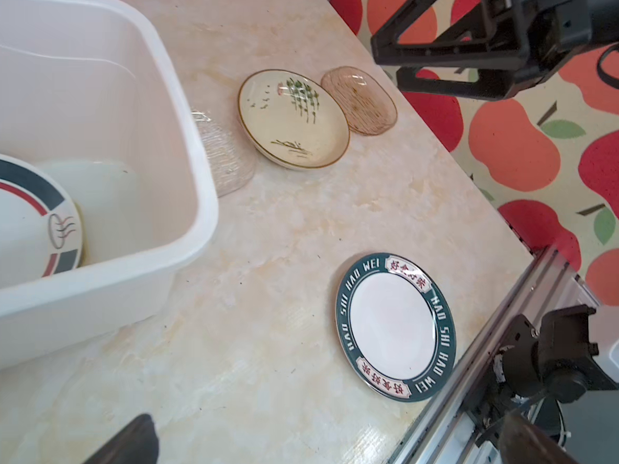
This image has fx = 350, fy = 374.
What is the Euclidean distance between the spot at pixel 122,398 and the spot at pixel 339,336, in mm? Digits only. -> 231
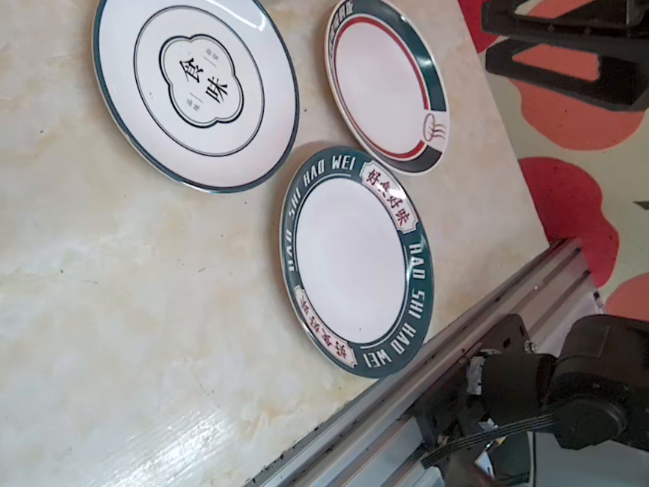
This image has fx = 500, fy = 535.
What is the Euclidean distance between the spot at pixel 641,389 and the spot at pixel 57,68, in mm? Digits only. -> 458
